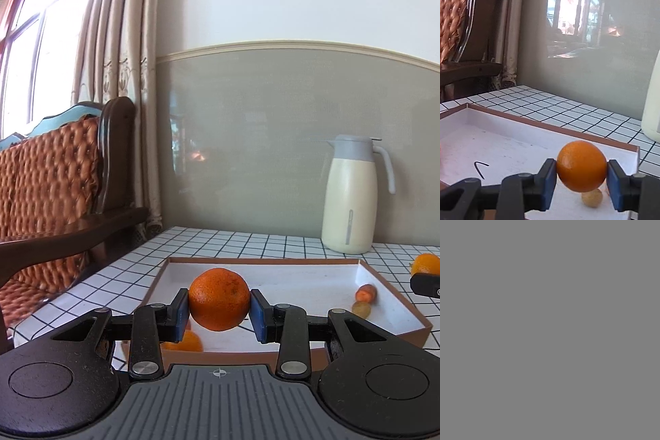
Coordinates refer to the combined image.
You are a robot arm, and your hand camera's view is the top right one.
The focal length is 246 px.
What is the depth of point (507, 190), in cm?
8.2
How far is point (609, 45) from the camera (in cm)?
67.8
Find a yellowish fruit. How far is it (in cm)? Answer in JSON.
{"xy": [592, 198], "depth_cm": 28.7}
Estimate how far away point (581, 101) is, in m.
0.76
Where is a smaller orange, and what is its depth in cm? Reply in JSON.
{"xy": [581, 165], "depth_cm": 13.6}
